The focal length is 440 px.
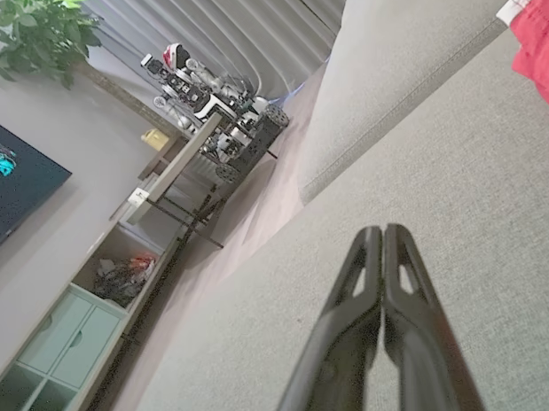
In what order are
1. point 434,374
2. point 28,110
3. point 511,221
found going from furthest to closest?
point 28,110 → point 511,221 → point 434,374

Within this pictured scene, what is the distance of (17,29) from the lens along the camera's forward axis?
11.045 ft

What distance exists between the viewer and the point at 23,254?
264.5cm

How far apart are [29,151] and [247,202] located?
4.461 ft

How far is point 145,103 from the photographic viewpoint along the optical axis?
138.80 inches

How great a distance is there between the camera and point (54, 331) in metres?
2.19

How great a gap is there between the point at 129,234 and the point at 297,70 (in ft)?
6.31

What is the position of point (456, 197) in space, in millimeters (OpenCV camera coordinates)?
(120, -4, 276)

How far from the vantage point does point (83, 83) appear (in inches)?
138.58

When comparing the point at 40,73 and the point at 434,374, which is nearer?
the point at 434,374

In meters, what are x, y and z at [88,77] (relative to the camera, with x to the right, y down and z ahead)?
(-1.353, -0.958, 3.532)

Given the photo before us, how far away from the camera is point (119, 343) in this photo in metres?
2.42

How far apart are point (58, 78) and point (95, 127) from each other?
0.46 m

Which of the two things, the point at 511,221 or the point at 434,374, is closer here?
the point at 434,374

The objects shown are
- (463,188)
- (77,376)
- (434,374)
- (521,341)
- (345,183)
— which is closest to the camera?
(434,374)

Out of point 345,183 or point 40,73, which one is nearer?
point 345,183

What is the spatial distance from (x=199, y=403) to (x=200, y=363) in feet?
0.21

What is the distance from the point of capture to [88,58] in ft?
11.54

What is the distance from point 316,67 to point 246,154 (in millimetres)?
1158

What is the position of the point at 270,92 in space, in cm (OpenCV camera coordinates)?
(-3.0, -98.9, 387.5)

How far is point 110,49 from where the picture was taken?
13.067 feet

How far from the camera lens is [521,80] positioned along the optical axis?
290mm

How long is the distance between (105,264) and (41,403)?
851 millimetres
